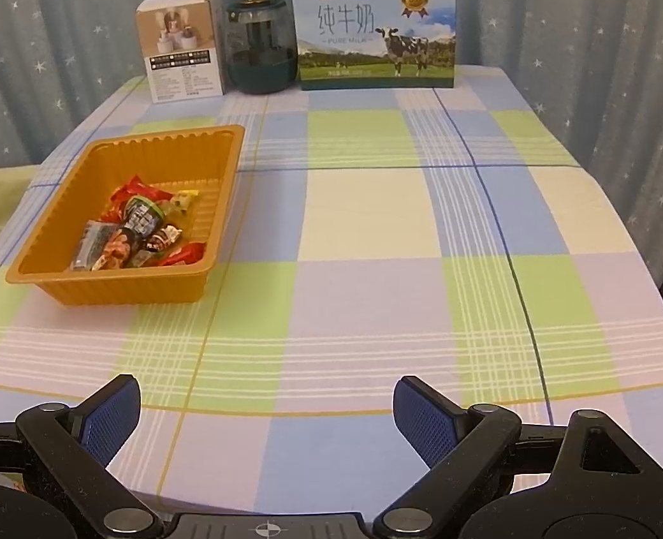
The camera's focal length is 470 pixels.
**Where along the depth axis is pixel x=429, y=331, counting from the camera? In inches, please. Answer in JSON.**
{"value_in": 16.3}

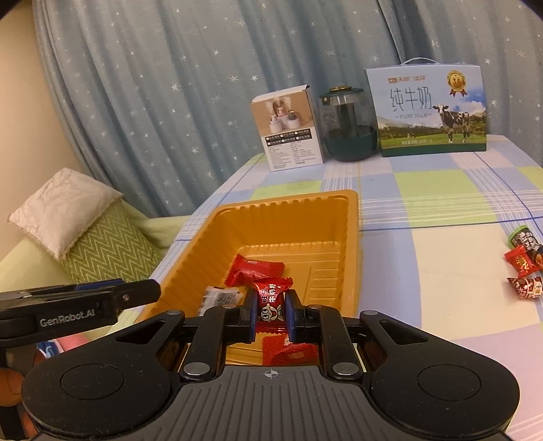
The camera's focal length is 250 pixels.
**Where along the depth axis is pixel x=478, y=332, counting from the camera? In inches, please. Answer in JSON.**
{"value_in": 6.7}

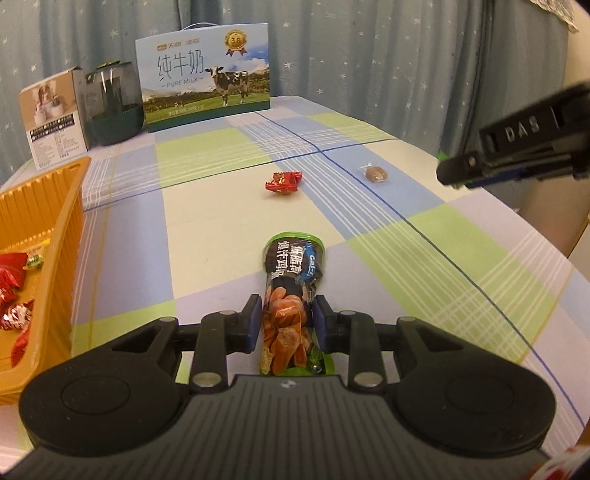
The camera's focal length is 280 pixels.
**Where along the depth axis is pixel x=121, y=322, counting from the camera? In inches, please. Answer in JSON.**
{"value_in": 6.5}

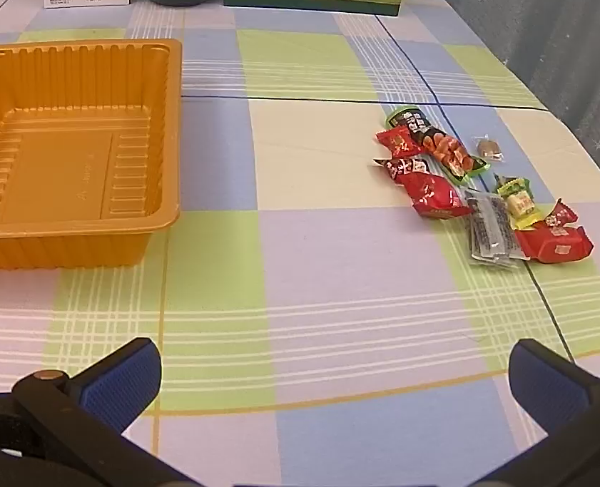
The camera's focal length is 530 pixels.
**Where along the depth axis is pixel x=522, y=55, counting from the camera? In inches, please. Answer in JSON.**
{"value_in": 43.5}

